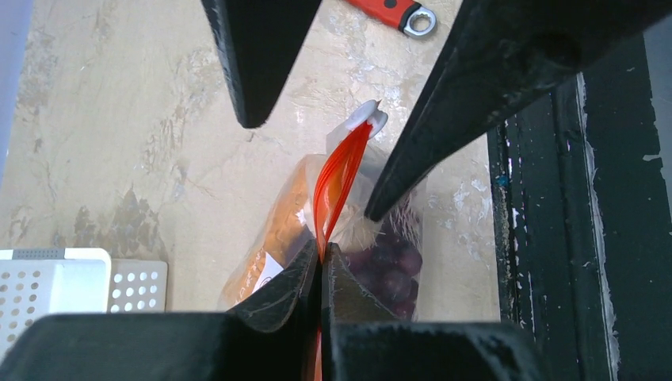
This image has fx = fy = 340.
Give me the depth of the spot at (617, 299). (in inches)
10.4 inches
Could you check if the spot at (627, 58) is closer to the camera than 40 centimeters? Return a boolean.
true
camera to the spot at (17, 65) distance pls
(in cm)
56.5 centimeters
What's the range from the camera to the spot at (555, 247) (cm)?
28.7 centimeters
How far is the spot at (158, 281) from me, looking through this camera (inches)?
15.2 inches
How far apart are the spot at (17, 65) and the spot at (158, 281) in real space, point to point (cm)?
48.9 centimeters
